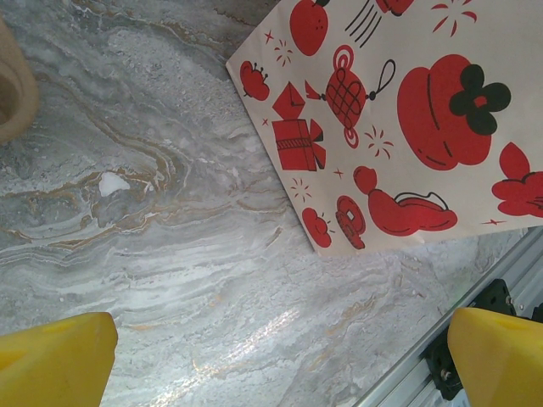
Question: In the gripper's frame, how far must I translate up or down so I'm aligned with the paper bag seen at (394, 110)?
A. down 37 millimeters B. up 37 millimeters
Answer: B

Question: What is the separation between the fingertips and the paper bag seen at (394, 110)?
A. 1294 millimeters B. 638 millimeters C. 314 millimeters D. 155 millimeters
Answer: D

